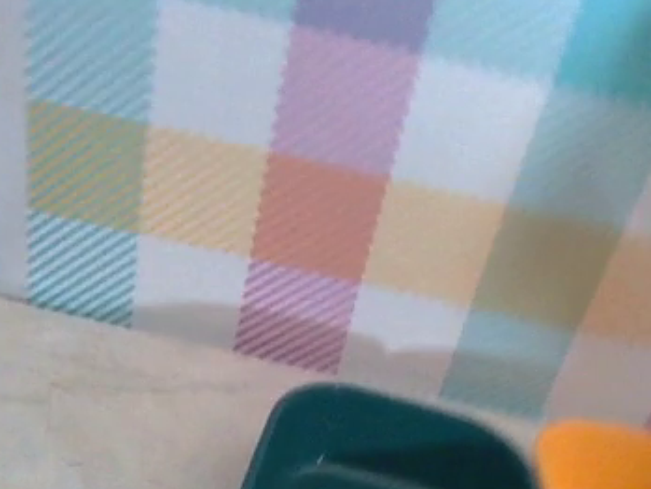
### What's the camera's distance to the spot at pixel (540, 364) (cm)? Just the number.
58.6

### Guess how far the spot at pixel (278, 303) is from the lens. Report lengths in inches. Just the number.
22.8

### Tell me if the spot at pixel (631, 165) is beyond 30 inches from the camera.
no

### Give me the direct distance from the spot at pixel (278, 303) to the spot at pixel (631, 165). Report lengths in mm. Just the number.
276

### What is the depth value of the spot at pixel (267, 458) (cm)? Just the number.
41.0

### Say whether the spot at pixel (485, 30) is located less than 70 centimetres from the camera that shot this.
yes

